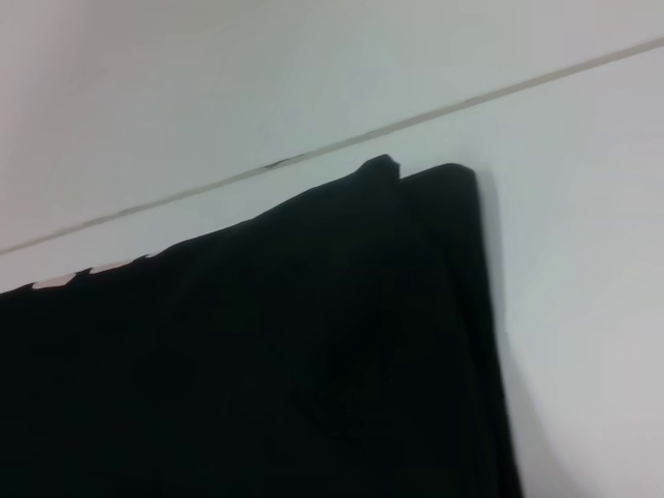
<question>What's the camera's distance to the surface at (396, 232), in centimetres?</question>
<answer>I'd say 29.4cm.</answer>
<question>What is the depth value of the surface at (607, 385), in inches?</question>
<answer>Roughly 8.8in from the viewpoint.</answer>
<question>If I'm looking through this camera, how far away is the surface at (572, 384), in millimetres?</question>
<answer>Its depth is about 229mm.</answer>
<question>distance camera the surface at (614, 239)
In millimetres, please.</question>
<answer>Approximately 250mm.</answer>
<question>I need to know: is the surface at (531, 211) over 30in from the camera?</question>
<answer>No</answer>
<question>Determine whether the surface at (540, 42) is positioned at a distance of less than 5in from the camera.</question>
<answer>No</answer>
